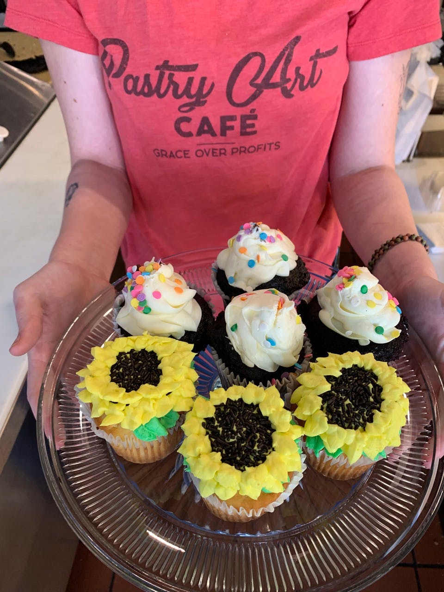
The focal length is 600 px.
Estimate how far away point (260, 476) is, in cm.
35.8
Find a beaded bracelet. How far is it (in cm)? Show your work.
Pixel: (393, 244)
Opposite edges: (367, 265), (420, 236)
Size in the image = √((420 − 367)² + (265 − 236)²) = 60 px
Actual size ≈ 4.7 cm
Distance from the camera = focal length × actual size ÷ size in the image = 600 × 4.7 ÷ 60 = 47.0 cm
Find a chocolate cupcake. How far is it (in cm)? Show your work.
Pixel: (354, 317)
Opposite edges: (301, 302), (408, 334)
Size in the image = √((408 − 301)² + (334 − 302)²) = 112 px
Actual size ≈ 8.2 cm
Distance from the camera = focal length × actual size ÷ size in the image = 600 × 8.2 ÷ 112 = 43.9 cm
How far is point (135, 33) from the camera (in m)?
0.42
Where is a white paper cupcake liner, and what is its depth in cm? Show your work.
Pixel: (252, 512)
Opposite edges: (211, 509), (298, 484)
Size in the image = √((298 − 211)² + (509 − 484)²) = 91 px
Actual size ≈ 5.8 cm
Distance from the camera = focal length × actual size ÷ size in the image = 600 × 5.8 ÷ 91 = 38.2 cm
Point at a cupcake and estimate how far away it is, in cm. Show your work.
Pixel: (242, 451)
Opposite edges: (231, 387), (254, 518)
Size in the image = √((254 − 231)² + (518 − 387)²) = 133 px
Actual size ≈ 8.4 cm
Distance from the camera = focal length × actual size ÷ size in the image = 600 × 8.4 ÷ 133 = 37.9 cm
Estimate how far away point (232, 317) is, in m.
0.44
